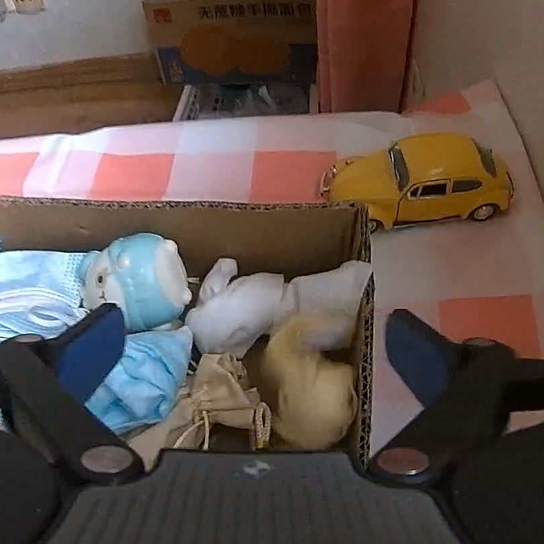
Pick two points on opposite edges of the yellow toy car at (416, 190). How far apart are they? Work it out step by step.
Real size ≈ 5.0 cm
Opposite edges: (411, 136), (420, 222)
Size in the image = √((420 - 411)² + (222 - 136)²) = 86 px
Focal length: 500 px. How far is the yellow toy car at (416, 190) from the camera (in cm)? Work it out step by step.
Depth = focal length × real size / size in the image = 500 × 5.0 / 86 = 29.1 cm
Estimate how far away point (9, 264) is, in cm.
24.0
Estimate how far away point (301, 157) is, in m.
0.335
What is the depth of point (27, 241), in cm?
26.4
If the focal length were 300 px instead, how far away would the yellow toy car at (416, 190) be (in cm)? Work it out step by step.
Depth = focal length × real size / size in the image = 300 × 5.0 / 86 = 17.4 cm
